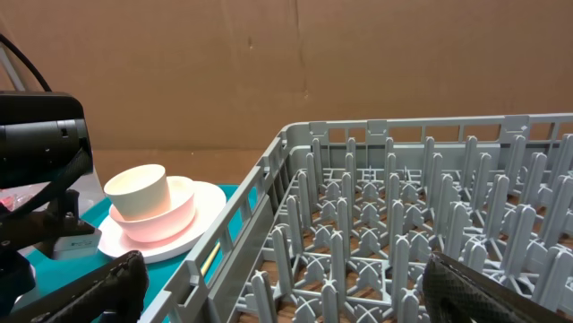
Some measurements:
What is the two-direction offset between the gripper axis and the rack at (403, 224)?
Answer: right 14.8 cm, then down 15.3 cm
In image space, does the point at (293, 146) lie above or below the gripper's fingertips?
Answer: above
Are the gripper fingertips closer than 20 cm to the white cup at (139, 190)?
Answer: nope
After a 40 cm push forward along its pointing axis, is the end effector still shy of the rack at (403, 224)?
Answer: nope
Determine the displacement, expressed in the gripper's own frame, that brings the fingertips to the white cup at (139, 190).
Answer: left 18.1 cm, then down 11.2 cm, then forward 23.7 cm
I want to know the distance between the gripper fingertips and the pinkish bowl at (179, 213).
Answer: ~32.6 cm
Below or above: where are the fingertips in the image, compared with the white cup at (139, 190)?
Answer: below
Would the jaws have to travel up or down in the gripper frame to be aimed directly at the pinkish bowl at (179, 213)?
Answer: down
